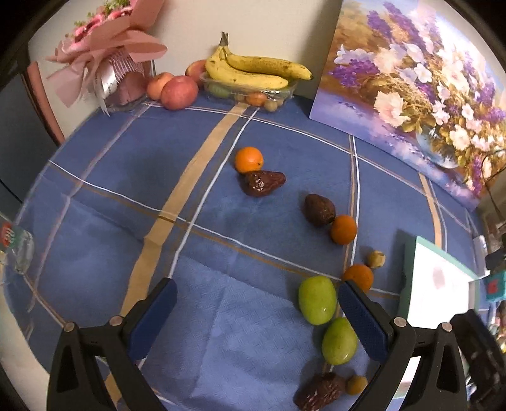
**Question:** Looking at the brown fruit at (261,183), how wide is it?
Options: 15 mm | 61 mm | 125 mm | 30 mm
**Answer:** 30 mm

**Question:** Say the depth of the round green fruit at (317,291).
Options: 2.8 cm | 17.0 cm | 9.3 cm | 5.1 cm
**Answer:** 17.0 cm

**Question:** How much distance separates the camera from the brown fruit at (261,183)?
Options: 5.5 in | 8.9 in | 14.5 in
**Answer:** 8.9 in

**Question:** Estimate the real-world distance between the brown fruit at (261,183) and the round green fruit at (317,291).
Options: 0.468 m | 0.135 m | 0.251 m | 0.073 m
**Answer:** 0.135 m

